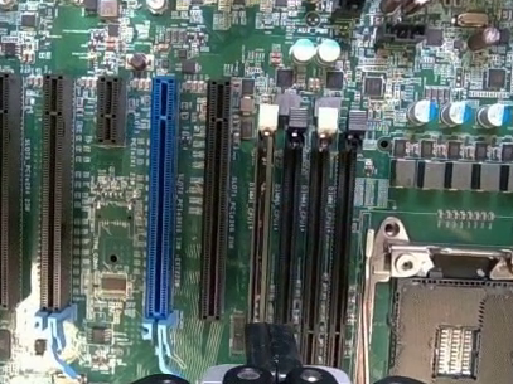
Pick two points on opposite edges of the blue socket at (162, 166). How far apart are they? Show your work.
Actual span ≈ 8.9 cm
Edges: (158, 319), (165, 76)
Span in the image = √((165 − 158)² + (319 − 76)²) = 243 px
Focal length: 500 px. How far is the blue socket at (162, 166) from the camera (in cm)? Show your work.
Depth = focal length × actual span ÷ span in the image = 500 × 8.9 ÷ 243 = 18.3 cm
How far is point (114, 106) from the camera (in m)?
0.182
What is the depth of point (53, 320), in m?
0.183
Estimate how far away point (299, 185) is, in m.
0.186
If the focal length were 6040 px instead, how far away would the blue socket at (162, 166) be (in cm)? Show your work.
Depth = focal length × actual span ÷ span in the image = 6040 × 8.9 ÷ 243 = 221.2 cm
